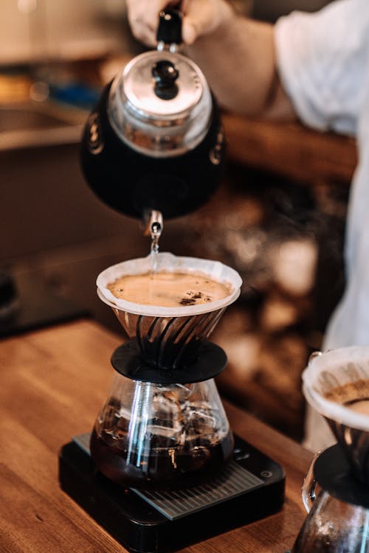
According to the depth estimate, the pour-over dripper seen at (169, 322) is 105 centimetres from the camera.
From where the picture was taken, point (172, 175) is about 122 centimetres away.
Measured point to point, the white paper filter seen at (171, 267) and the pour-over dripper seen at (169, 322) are 11 centimetres apart.
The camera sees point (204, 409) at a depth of 109 centimetres.
